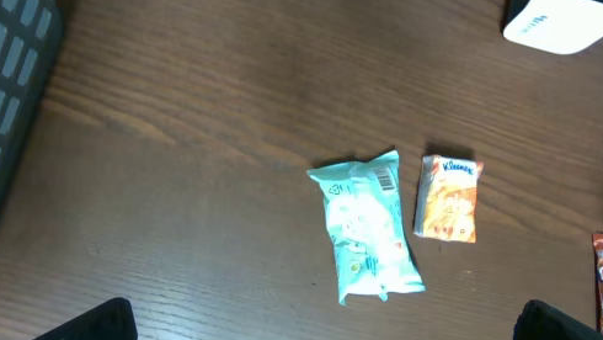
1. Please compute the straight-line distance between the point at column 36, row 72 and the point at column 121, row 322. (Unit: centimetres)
29.6cm
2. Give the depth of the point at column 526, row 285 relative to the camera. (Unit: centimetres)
37.9cm
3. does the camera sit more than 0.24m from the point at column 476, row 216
yes
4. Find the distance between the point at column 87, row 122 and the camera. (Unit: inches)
13.5in
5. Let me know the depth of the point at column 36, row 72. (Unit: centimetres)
32.0cm
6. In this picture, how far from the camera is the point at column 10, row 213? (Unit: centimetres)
33.1cm
